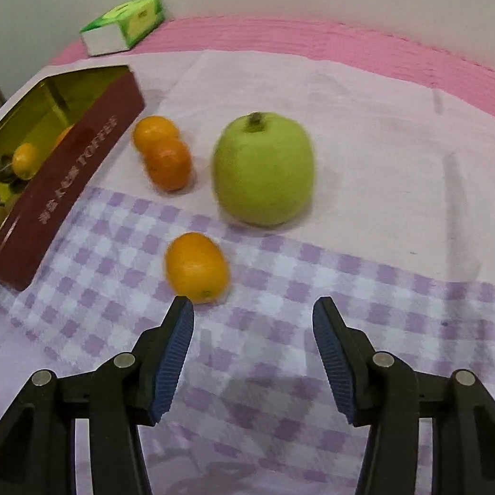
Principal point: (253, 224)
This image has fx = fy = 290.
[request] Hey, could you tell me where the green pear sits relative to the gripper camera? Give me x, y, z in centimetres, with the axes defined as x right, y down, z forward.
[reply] 0.6, -3.2, 15.0
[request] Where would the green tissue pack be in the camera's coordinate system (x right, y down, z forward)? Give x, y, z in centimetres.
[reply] -20.8, -30.7, 34.5
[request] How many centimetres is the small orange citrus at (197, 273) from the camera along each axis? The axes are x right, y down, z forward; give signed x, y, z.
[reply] -2.8, 2.3, 14.6
